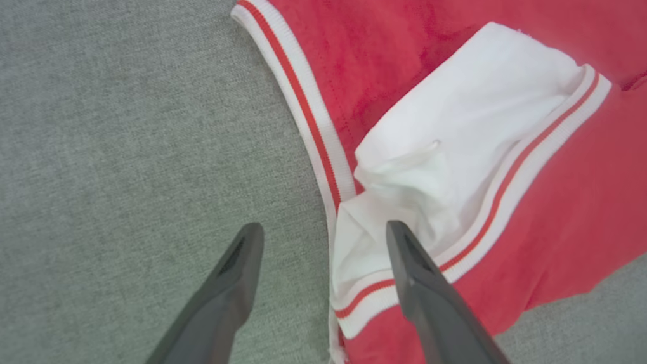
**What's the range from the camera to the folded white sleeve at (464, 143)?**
It's 141 mm away.

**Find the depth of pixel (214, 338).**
Somewhere near 65 mm.

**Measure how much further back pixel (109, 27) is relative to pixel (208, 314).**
Around 65 mm, I think.

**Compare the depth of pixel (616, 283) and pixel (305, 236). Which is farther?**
Pixel (616, 283) sits farther back.

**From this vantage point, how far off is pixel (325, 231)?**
The depth is 140 mm.

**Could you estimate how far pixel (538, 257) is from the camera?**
Roughly 149 mm.

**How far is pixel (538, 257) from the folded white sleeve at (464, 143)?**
Best guess: 69 mm.

